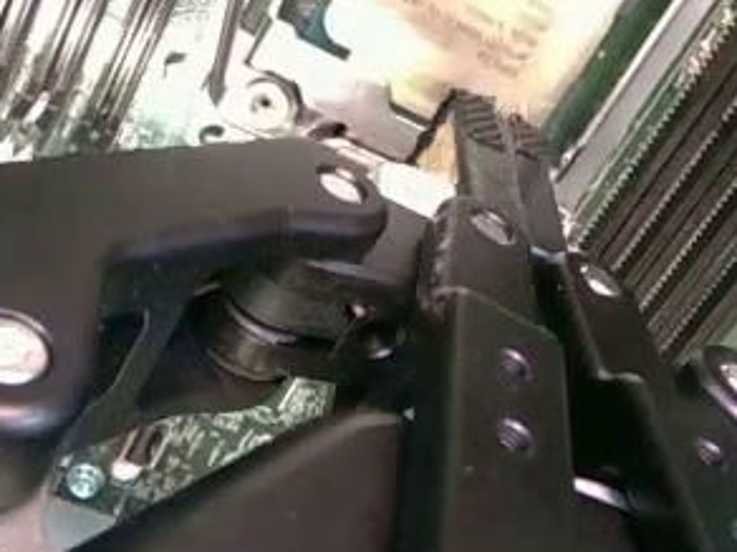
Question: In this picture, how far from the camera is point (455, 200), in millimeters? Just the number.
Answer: 124

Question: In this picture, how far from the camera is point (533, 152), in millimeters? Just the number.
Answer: 152

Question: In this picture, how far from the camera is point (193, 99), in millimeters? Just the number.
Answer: 177

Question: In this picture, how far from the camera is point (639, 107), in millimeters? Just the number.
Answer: 178

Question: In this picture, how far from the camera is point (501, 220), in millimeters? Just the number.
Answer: 125

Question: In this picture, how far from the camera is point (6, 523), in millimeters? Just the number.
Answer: 71

